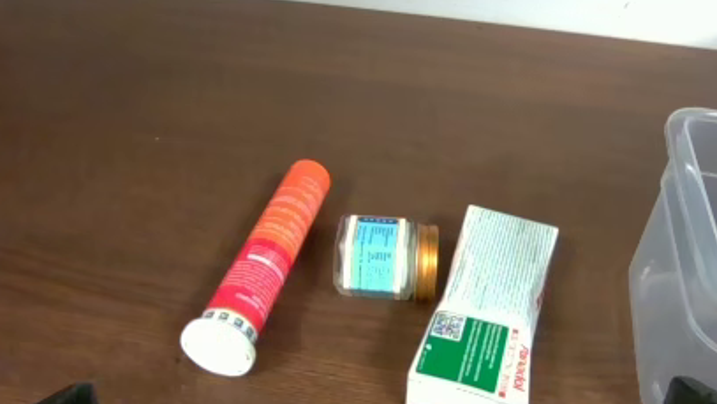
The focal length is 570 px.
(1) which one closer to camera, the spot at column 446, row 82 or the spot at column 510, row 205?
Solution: It's the spot at column 510, row 205.
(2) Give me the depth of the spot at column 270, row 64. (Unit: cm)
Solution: Roughly 50.5 cm from the viewpoint.
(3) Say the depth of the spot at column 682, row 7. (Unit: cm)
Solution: Somewhere near 53.6 cm.
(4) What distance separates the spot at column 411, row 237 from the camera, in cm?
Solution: I'd estimate 28.7 cm.
